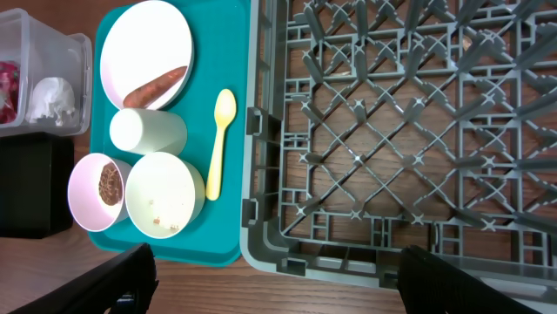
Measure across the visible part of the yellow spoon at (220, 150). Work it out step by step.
Real span ≈ 15.6 cm
Edge pixels: (215, 198), (227, 90)
Span in the image = √((227 - 215)² + (198 - 90)²) = 109 px
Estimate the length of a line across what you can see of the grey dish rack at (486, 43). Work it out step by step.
Real span ≈ 30.7 cm
Edge pixels: (244, 151), (550, 151)
Span in the image = 550 - 244 = 306 px
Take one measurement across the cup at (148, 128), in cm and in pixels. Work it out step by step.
Real span ≈ 5.9 cm
Edge pixels: (146, 153), (150, 110)
Span in the image = √((150 - 146)² + (153 - 110)²) = 43 px
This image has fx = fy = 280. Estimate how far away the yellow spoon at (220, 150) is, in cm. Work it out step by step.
Distance from the camera = focal length × real span / span in the image = 280 × 15.6 / 109 = 40.1 cm
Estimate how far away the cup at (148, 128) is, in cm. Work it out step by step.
Distance from the camera = focal length × real span / span in the image = 280 × 5.9 / 43 = 38.4 cm
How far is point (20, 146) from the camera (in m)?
0.571
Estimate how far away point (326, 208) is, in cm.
35.5
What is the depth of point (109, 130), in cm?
49.4
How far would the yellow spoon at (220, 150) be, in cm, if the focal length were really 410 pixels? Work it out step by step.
Distance from the camera = focal length × real span / span in the image = 410 × 15.6 / 109 = 58.7 cm
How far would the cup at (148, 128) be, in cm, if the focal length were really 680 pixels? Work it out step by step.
Distance from the camera = focal length × real span / span in the image = 680 × 5.9 / 43 = 93.3 cm
